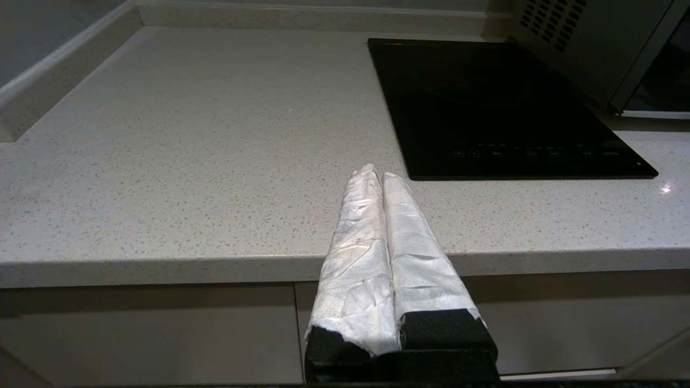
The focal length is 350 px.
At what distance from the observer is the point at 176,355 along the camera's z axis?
0.453 m

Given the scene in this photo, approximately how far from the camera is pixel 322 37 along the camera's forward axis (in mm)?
715

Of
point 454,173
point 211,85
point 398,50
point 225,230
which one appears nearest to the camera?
point 225,230

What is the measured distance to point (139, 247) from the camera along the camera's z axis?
32.0 cm

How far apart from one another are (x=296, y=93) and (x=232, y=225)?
0.907ft

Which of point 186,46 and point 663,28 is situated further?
point 186,46

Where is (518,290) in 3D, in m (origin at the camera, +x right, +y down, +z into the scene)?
(0.203, 0.106, 0.404)

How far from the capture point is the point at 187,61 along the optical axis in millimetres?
609

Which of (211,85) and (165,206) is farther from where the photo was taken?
(211,85)

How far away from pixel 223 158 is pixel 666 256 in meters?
0.488

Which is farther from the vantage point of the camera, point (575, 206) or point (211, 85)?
point (211, 85)

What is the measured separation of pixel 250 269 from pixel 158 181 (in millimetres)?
155

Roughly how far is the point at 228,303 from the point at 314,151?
20.0 cm

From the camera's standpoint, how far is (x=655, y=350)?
21.80 inches

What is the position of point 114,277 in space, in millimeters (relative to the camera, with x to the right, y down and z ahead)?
(-213, 73, 323)

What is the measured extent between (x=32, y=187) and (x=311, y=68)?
0.423 metres

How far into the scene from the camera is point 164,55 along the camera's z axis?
623 millimetres

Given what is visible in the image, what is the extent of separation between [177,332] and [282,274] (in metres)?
0.181

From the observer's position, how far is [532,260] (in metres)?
0.341

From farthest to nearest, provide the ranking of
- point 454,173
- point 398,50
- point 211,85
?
1. point 398,50
2. point 211,85
3. point 454,173

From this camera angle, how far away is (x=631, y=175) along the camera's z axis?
417 mm

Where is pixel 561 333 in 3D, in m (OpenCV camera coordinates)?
(0.306, 0.189, 0.486)

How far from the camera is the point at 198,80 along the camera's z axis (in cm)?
55.8
